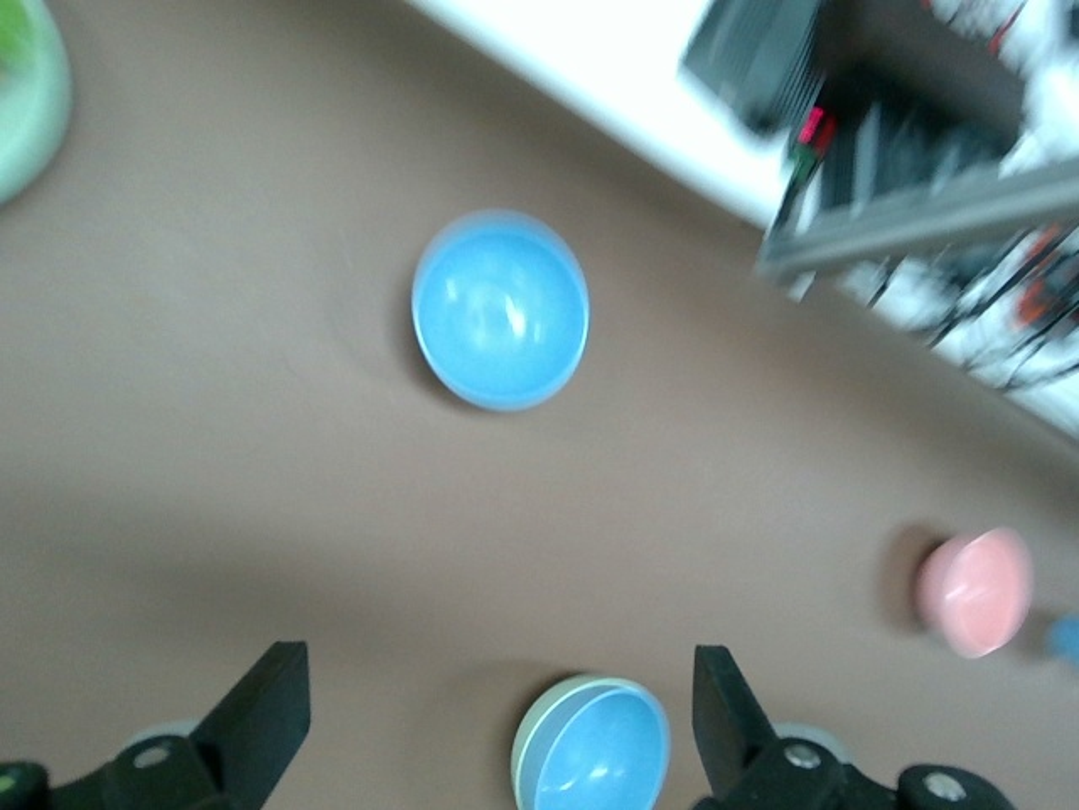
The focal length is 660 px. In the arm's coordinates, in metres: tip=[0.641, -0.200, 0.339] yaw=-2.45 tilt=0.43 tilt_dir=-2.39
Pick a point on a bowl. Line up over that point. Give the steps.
Bowl: pixel (499, 294)
Where the gripper would land: (333, 474)
Error right in the picture ~ 0.136 m
Error up in the picture ~ 0.135 m
Picture right, in the arm's axes = (cos(yaw), sin(yaw)) = (cos(-2.45), sin(-2.45)) = (-0.770, -0.638)
Picture up, in the arm's axes = (-sin(yaw), cos(yaw)) = (0.638, -0.770)
Move = error right * picture right + error up * picture up = 0.136 * (-0.770, -0.638) + 0.135 * (0.638, -0.770) = (-0.019, -0.191) m
New position = tip + move = (0.641, -0.200) + (-0.019, -0.191) = (0.622, -0.391) m
Length of the move = sqrt((-0.019)**2 + (-0.191)**2) = 0.192 m
Already lined up (within 0.02 m)? 0.192 >= 0.02, so no
